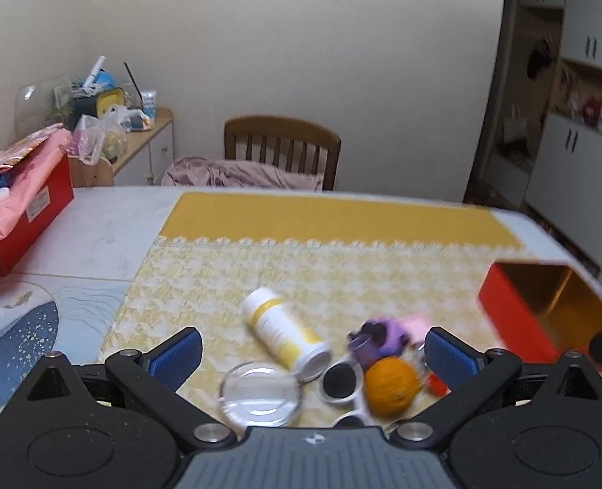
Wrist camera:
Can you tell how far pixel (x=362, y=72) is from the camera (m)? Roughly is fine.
1.18 metres.
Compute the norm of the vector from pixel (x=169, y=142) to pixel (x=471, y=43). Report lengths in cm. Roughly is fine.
126 centimetres.
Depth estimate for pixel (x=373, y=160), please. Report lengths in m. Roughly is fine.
1.38 metres.
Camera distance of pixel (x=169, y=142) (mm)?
1176 millimetres.
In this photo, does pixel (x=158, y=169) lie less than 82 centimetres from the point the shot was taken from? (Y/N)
N.
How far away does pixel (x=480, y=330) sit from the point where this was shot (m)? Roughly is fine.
0.40 metres.
